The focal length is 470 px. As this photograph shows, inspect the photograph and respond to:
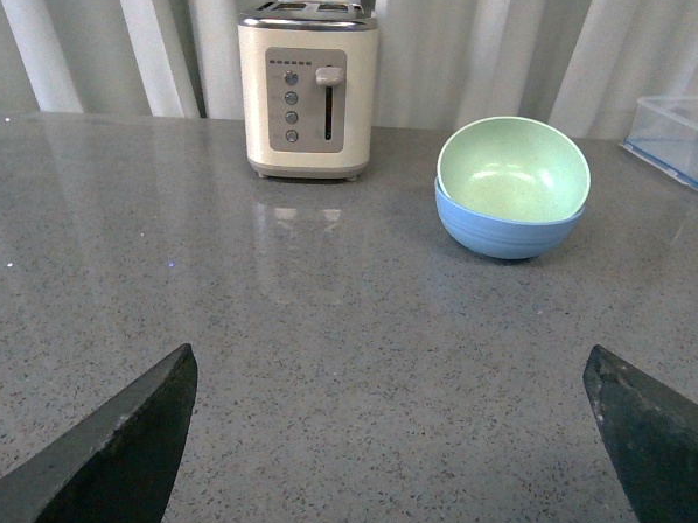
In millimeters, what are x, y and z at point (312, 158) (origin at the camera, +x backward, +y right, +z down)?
(-535, -42, -119)

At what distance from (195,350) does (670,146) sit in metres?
0.693

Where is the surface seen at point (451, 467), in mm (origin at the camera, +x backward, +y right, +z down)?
(-251, 55, 111)

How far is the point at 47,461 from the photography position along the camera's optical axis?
0.065 metres

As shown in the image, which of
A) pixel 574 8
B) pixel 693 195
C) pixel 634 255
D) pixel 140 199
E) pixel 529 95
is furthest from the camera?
pixel 529 95

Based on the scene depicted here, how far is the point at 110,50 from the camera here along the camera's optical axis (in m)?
0.749

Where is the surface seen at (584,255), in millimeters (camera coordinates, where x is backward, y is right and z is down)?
(-450, 227, -6)

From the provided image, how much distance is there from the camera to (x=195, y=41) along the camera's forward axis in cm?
72.9

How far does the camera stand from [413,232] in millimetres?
471

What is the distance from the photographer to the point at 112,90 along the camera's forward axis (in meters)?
0.782

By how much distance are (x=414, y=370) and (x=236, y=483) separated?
0.434 feet

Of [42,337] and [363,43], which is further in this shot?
[363,43]

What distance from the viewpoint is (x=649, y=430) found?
82 millimetres

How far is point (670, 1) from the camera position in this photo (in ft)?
2.257

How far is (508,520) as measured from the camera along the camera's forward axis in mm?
228

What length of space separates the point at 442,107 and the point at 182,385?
763 millimetres

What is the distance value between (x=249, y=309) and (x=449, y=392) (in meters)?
0.160

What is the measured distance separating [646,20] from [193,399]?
864 mm

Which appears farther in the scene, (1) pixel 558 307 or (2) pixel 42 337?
(1) pixel 558 307

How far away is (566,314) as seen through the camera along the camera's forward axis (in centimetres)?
37.1

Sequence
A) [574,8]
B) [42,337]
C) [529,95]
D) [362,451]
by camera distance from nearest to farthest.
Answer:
[362,451]
[42,337]
[574,8]
[529,95]

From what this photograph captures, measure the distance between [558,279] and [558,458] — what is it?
192 millimetres

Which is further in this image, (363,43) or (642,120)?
(642,120)
